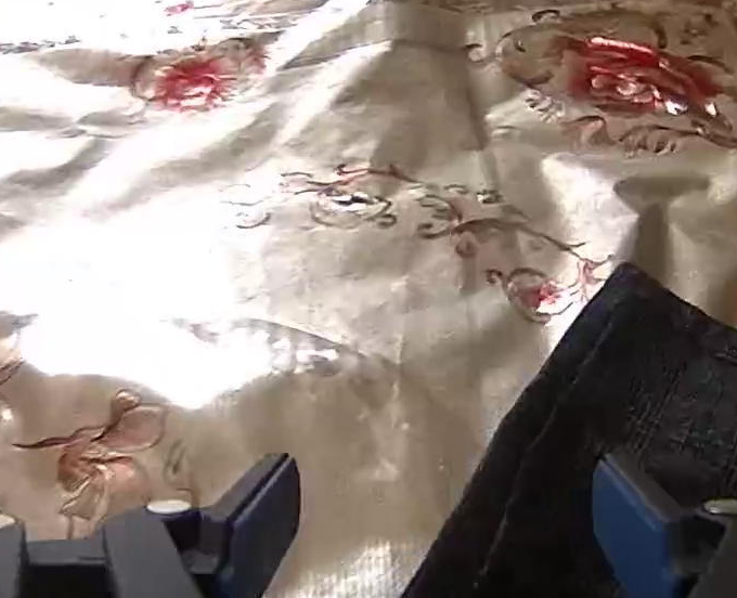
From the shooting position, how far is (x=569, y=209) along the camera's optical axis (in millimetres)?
367

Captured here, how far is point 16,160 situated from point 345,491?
0.919 ft

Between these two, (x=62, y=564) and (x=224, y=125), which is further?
(x=224, y=125)

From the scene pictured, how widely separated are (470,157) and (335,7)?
172mm

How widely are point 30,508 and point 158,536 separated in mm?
196

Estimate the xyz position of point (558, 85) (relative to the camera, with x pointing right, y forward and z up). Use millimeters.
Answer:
(108, 442, 123)

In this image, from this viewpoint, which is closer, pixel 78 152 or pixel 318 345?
pixel 318 345

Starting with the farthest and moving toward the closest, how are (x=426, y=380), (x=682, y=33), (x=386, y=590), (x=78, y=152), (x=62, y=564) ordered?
(x=682, y=33) → (x=78, y=152) → (x=426, y=380) → (x=386, y=590) → (x=62, y=564)

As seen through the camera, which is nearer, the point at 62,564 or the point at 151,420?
the point at 62,564

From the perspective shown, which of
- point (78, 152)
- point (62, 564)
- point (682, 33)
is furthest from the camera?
point (682, 33)

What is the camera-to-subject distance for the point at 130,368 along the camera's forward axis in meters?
0.30

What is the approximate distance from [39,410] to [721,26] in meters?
0.46

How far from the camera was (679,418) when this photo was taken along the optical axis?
0.791 ft

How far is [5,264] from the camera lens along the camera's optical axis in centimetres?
35.2

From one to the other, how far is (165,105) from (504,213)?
0.689ft

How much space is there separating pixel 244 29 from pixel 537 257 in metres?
0.27

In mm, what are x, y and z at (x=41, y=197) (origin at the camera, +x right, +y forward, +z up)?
(-170, 391, 51)

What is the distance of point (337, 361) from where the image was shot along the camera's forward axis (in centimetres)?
29.8

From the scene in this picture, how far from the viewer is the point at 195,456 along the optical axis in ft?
0.87

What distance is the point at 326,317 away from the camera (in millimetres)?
323

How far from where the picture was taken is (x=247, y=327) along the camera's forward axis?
317 mm

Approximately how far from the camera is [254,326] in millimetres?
317

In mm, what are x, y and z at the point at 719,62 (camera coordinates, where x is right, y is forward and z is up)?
(216, 451, 148)
